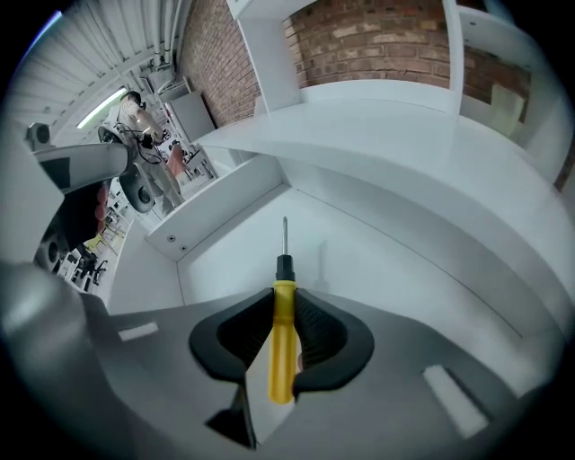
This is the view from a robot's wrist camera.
[request] Point to a screwdriver. Return JSON.
[reply] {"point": [282, 334]}
[request] If I'm looking through this camera, how far away is point (277, 323) (cm)? Return JSON.
[reply] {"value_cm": 9.4}
[request] I want the one farther from the camera, point (375, 137) or the open drawer seen at (378, 269). Return JSON.
[reply] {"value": "open drawer seen at (378, 269)"}
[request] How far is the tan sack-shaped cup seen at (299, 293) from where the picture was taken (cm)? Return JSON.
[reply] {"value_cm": null}
